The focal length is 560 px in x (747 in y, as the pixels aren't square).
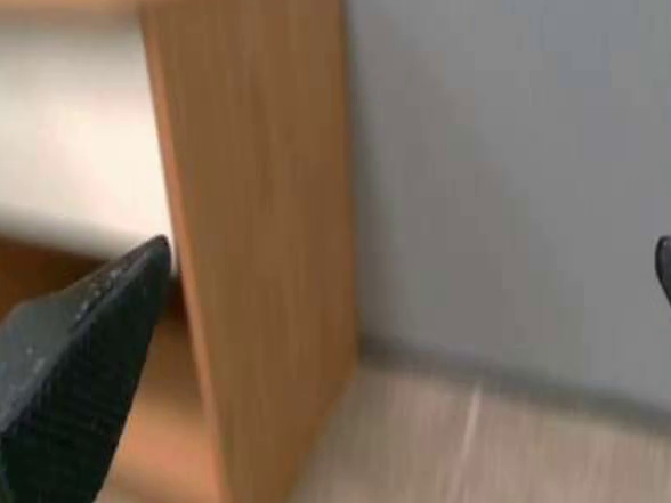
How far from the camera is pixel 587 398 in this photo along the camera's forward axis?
66.1cm

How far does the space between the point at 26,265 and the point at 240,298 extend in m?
0.390

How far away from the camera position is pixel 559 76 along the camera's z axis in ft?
1.760

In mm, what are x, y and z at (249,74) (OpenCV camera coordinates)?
(-74, -114, 481)

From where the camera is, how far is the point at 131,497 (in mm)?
623

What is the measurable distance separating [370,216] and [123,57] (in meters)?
0.397

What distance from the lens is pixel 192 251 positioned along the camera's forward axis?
17.38 inches

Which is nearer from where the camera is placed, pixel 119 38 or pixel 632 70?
pixel 119 38

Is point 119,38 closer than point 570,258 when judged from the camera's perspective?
Yes

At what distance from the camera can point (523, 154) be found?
582 mm

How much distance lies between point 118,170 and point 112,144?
0.048 ft

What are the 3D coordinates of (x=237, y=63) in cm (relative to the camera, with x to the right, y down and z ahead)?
(-8.0, -11.7, 46.4)

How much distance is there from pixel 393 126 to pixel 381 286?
17.5cm

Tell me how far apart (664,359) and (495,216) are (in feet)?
0.722

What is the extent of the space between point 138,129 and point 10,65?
101 millimetres

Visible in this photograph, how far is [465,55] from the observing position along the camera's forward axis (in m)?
0.573

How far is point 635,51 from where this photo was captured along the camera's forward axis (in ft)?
1.627

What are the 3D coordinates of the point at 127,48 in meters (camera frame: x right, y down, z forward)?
(-0.130, -0.095, 0.354)

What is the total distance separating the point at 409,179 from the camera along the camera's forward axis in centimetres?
66.1

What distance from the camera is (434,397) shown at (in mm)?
718
